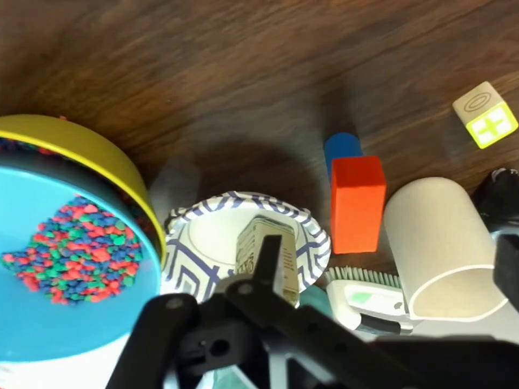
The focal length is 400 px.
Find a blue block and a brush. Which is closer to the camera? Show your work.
Blue block: at (341, 146), depth ≈ 29.4 cm
Brush: at (369, 297), depth ≈ 42.6 cm
Depths: 29.4 < 42.6
Closer: blue block
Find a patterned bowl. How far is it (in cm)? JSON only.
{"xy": [315, 237], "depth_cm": 33.0}
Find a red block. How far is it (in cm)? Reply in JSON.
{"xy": [358, 211], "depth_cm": 23.7}
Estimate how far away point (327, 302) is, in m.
0.439
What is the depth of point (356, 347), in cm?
8.5
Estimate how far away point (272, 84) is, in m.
0.275
